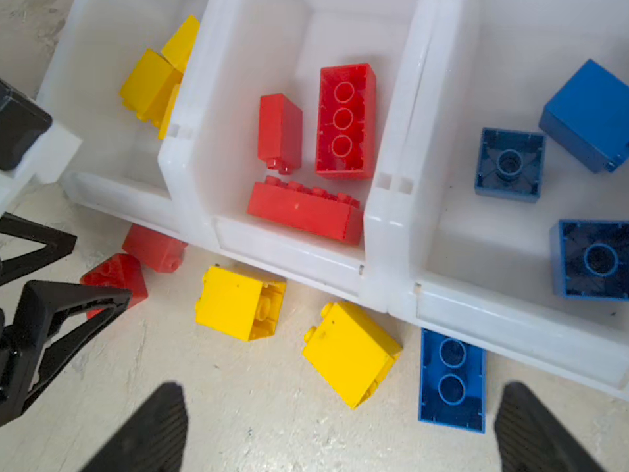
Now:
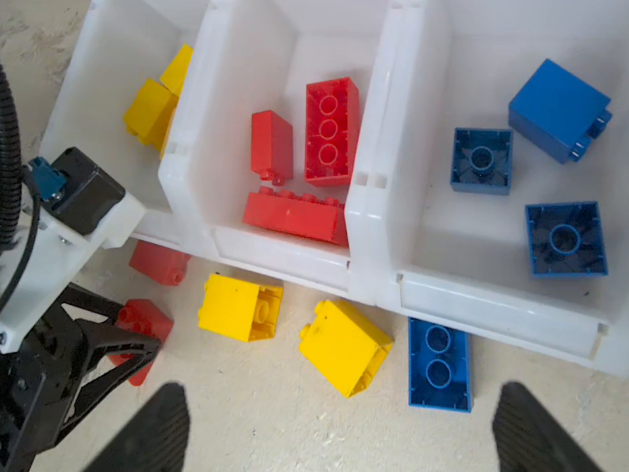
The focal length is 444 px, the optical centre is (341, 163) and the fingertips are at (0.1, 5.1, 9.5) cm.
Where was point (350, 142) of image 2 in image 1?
[366, 134]
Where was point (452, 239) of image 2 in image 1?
[472, 246]
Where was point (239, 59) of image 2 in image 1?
[250, 36]
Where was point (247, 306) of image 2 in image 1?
[249, 304]
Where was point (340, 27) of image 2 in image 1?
[360, 7]
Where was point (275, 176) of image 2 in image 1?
[283, 165]
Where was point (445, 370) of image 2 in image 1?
[459, 386]
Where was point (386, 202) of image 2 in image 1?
[411, 209]
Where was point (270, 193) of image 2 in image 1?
[277, 184]
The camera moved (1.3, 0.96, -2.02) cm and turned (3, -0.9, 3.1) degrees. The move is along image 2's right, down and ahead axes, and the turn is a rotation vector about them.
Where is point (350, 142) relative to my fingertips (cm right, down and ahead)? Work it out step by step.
Same point in image 1: (366, 134)
Lens distortion: small
Without the rotation = (366, 134) rotated by (-3, 0.9, -3.1) degrees = (372, 156)
Disparity in x = 372 - 350 = 22 px
Pixels from centre = 372 - 341 = 31 px
Depth = (focal length * move right - pixels from centre * move ahead) / disparity = (444 * 1.3 - 31 * (-2.02)) / 22 = (577.2 - (-62.62)) / 22 = 639.82 / 22 = 29.1 cm
Right of the camera = (x - centre x) * depth / focal length = (350 - 341) * 29.1 / 444 = 0.6 cm
Down from the camera = (y - centre y) * depth / focal length = (142 - 163) * 29.1 / 444 = -1.4 cm
From the fingertips = (right, down, depth) - fingertips = (0.6, -1.4, 29.1) - (0.1, 5.1, 9.5) = (0.5, -6.5, 19.6) cm
Between the fingers? no
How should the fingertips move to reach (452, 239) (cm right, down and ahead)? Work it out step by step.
Same point in image 1: (472, 246)
Lens distortion: small
Without the rotation = (472, 246) rotated by (-3, 0.9, -3.1) degrees = (486, 263)
Disparity in x = 486 - 452 = 34 px
Pixels from centre = 486 - 341 = 145 px
Depth = (focal length * move right - pixels from centre * move ahead) / disparity = (444 * 1.3 - 145 * (-2.02)) / 34 = (577.2 - (-292.9)) / 34 = 870.1 / 34 = 25.6 cm
Right of the camera ≈ 6.4 cm
Down from the camera ≈ 4.1 cm
From the fingertips = (right, down, depth) - fingertips = (6.4, 4.1, 25.6) - (0.1, 5.1, 9.5) = (6.3, -1.0, 16.1) cm
Between the fingers? no
